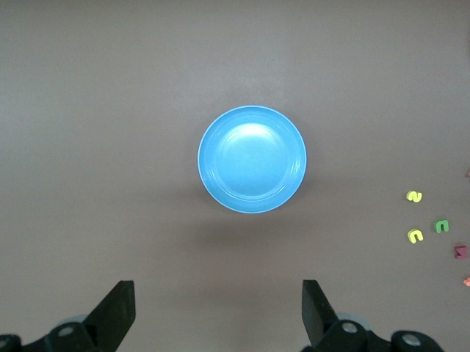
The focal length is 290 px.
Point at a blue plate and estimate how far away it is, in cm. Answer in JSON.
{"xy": [252, 155], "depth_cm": 53.4}
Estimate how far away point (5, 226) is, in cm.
57.2
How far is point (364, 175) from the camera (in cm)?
54.2
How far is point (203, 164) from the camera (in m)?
0.525
